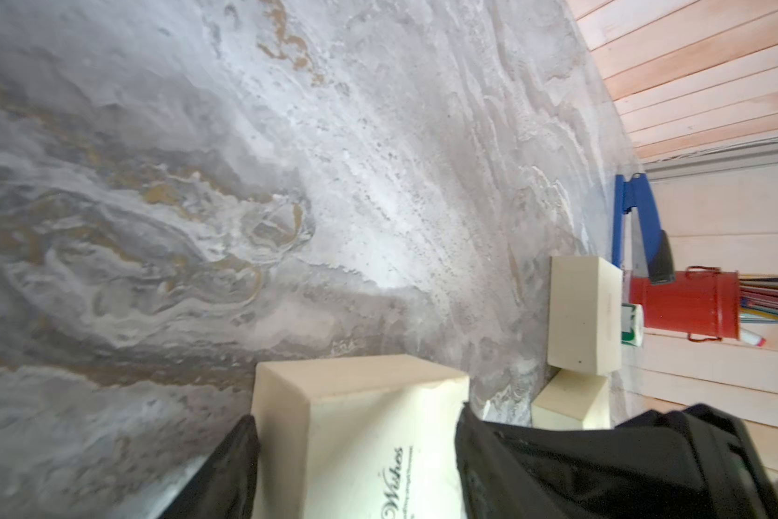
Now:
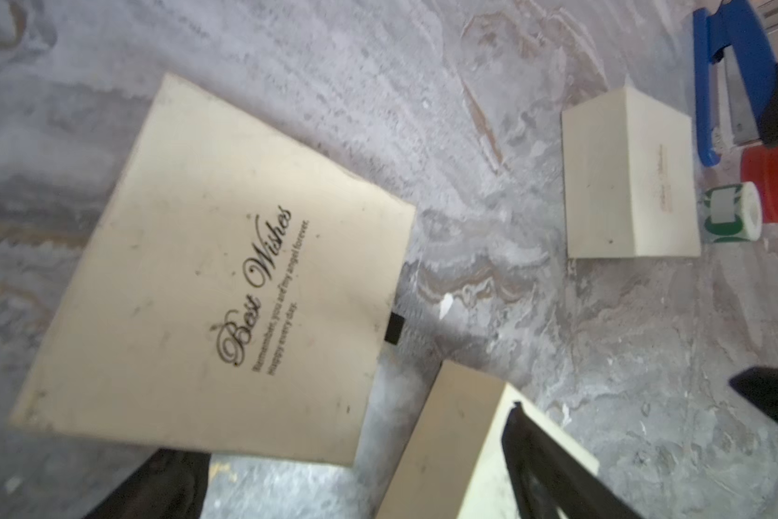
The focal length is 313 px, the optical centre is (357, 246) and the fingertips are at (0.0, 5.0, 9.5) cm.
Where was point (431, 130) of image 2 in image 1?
[490, 277]
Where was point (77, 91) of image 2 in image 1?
[320, 269]
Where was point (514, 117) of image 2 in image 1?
[529, 262]
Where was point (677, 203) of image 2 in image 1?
[614, 333]
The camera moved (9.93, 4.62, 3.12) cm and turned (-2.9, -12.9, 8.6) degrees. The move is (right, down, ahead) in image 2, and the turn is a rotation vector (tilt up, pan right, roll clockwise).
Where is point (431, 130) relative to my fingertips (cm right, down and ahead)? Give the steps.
Match in image 1: (490, 277)
Lens distortion: small
Corrected for the turn = (490, 277) rotated by (2.9, 12.9, -8.6) degrees = (586, 236)
Parallax in x = 586 - 431 = 155 px
Pixels from centre = 586 - 357 = 229 px
Depth = (focal length · move right - pixels from centre · move ahead) / parallax = (313 · 9.93 - 229 · 3.12) / 155 = (3108.09 - 714.48) / 155 = 2393.61 / 155 = 15.4 cm
Right of the camera ≈ 3.7 cm
Down from the camera ≈ -5.4 cm
Offset = (right, down, depth) - fingertips = (3.7, -5.4, 15.4) - (0.0, 5.0, 9.5) = (3.7, -10.4, 5.9) cm
Would closing now pinch that exact spot? no
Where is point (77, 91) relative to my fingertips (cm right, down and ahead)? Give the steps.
Match in image 1: (320, 269)
Lens distortion: small
Corrected for the turn = (320, 269) rotated by (2.9, 12.9, -8.6) degrees = (393, 253)
Parallax in x = 393 - 77 = 316 px
Pixels from centre = 393 - 357 = 36 px
Depth = (focal length · move right - pixels from centre · move ahead) / parallax = (313 · 9.93 - 36 · 3.12) / 316 = (3108.09 - 112.32) / 316 = 2995.77 / 316 = 9.5 cm
Right of the camera ≈ -8.5 cm
Down from the camera ≈ -4.4 cm
Offset = (right, down, depth) - fingertips = (-8.5, -4.4, 9.5) - (0.0, 5.0, 9.5) = (-8.5, -9.4, 0.0) cm
Would closing now pinch that exact spot? no
